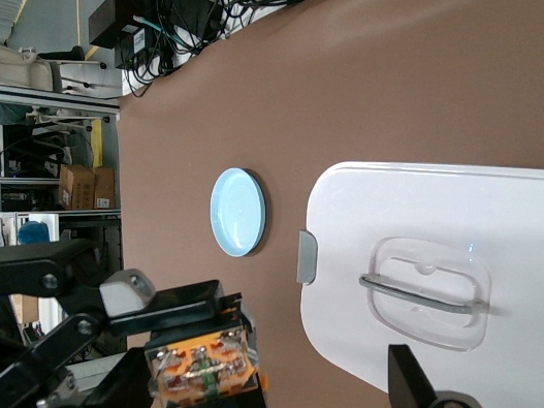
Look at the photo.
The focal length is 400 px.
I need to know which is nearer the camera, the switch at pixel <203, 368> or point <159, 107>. The switch at pixel <203, 368>.
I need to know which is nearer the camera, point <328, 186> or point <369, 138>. Point <328, 186>.
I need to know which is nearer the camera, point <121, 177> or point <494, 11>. Point <494, 11>.
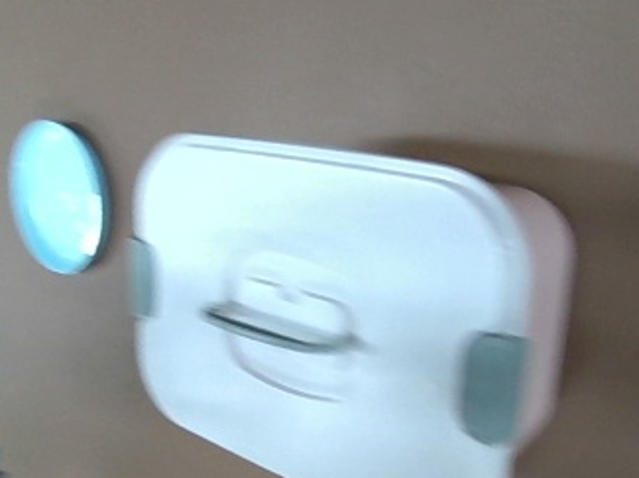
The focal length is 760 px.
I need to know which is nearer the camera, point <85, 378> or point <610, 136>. Point <610, 136>.
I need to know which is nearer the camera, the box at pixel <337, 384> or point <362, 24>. The box at pixel <337, 384>.
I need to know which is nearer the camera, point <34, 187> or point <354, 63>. Point <354, 63>.
